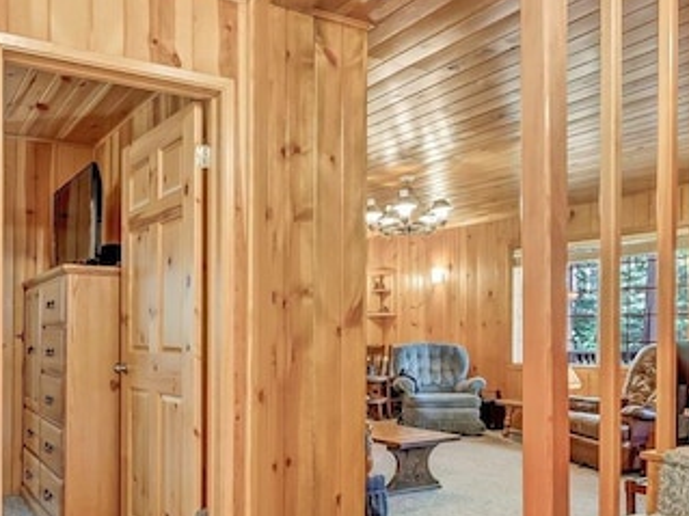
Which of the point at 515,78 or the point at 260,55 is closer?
the point at 260,55

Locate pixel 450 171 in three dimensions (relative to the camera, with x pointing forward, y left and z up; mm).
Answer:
(6126, -870, 719)

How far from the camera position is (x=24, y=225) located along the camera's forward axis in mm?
4249

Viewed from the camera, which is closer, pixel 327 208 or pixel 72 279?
pixel 327 208

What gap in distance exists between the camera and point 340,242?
8.82 ft

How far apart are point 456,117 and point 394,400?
3888mm

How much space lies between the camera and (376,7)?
2780 millimetres

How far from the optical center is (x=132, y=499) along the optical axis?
305 centimetres

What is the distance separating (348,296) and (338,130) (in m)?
0.66

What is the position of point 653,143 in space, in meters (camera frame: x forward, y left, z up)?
(5.26, -2.12, 0.77)

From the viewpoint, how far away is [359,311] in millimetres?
2714

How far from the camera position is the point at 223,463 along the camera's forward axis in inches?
95.8

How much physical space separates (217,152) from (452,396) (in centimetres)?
530

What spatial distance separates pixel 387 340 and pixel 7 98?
21.7 feet

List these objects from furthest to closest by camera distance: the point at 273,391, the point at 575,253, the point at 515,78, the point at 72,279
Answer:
1. the point at 575,253
2. the point at 515,78
3. the point at 72,279
4. the point at 273,391

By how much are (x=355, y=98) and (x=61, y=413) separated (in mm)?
2132

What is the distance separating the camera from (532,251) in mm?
1847

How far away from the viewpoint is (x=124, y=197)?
333 centimetres

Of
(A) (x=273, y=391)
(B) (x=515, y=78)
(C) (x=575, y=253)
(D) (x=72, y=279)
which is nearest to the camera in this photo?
(A) (x=273, y=391)

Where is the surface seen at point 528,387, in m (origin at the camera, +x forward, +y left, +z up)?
(1.82, -0.47, -0.35)

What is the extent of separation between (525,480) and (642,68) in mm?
2882

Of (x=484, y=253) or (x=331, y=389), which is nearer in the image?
(x=331, y=389)

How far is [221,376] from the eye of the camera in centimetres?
246
